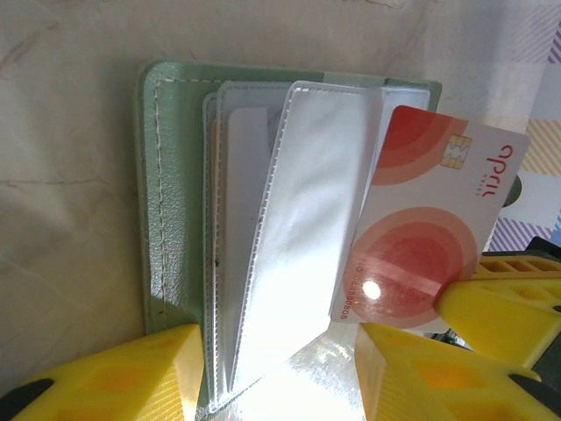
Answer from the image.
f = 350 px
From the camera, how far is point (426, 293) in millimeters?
roughly 139 millimeters
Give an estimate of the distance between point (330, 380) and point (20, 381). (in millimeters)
roughly 161 millimeters
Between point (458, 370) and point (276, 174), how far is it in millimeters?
roughly 60 millimeters
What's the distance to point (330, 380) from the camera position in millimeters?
roughly 192 millimeters
